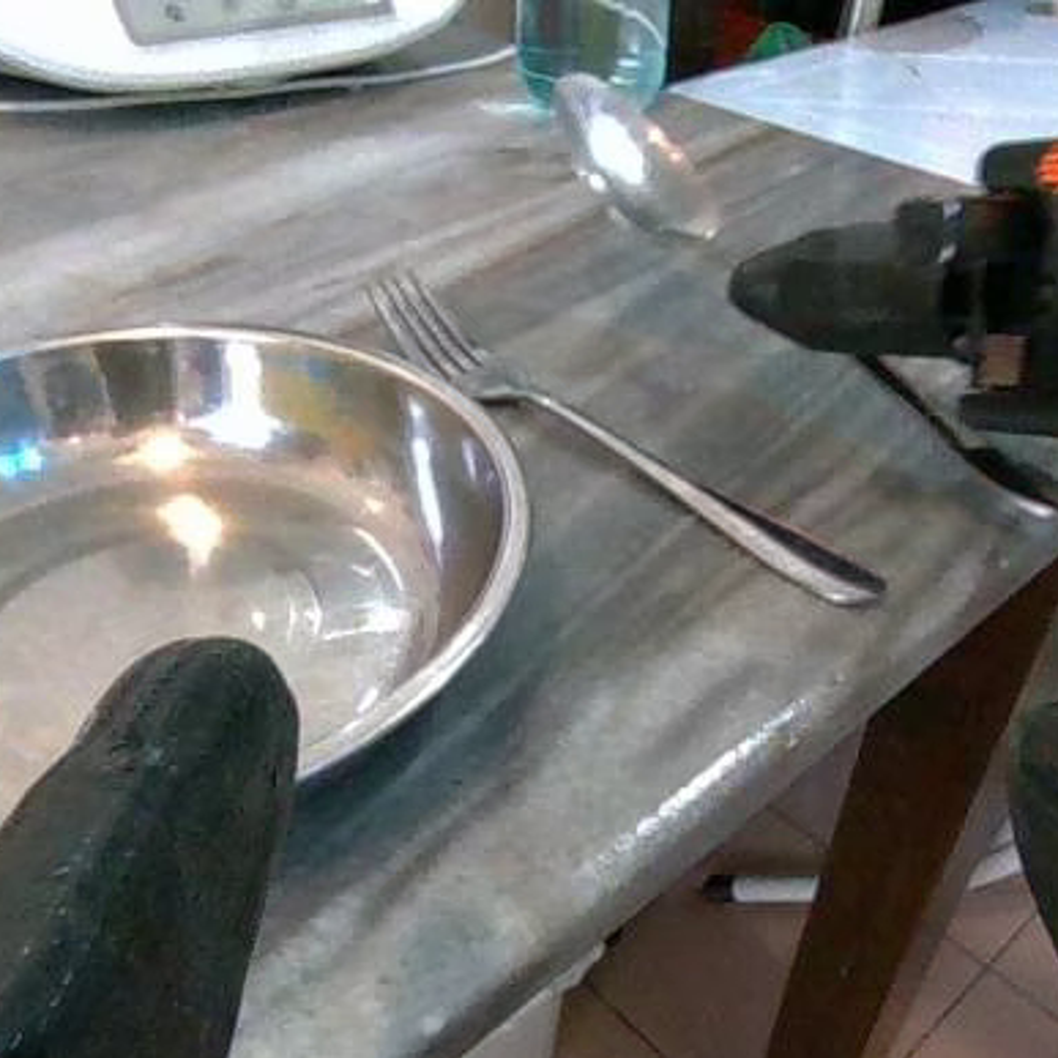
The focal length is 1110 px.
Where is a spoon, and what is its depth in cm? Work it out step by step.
Pixel: (635, 165)
Opposite edges: (556, 87), (707, 238)
Span in pixels = sqrt((707 - 556)**2 + (238 - 87)**2) = 214 px
Actual span ~ 6.0 cm
Depth = focal length * actual span / span in pixels = 1110 * 6.0 / 214 = 31.1 cm
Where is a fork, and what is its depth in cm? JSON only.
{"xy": [427, 334], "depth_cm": 33.5}
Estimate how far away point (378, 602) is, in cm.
23.7
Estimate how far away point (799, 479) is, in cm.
28.7
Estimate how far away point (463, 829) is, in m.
0.200
